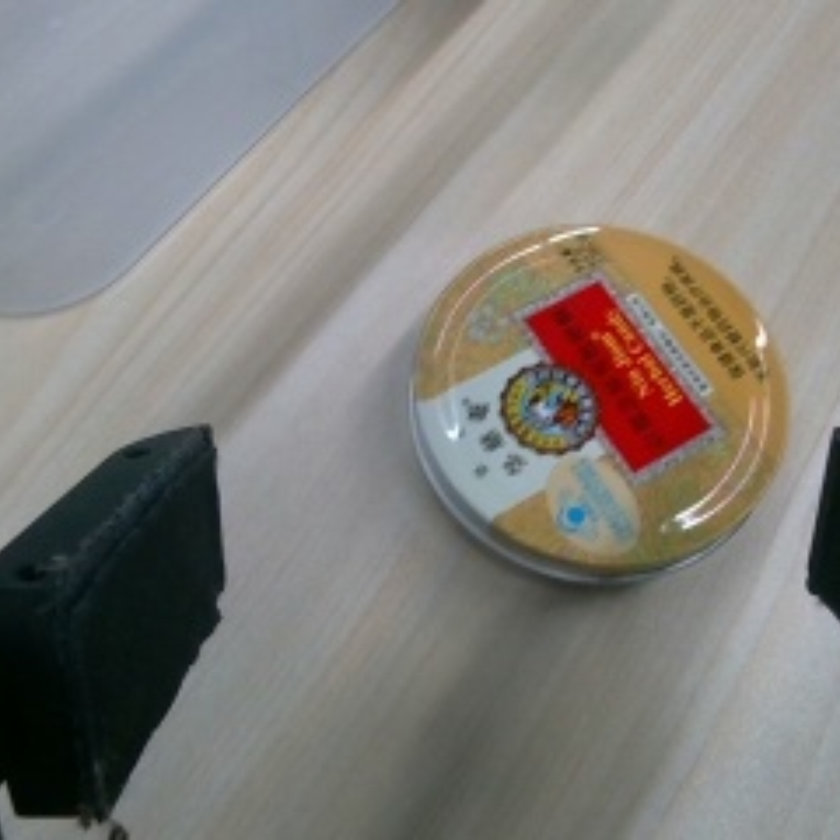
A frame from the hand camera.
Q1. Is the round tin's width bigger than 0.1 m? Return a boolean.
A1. False

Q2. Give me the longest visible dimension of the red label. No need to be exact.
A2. I'd put the red label at 0.04 m.

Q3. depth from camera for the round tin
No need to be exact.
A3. Looks like 0.14 m.

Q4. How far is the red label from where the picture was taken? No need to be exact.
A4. Close to 0.14 m.

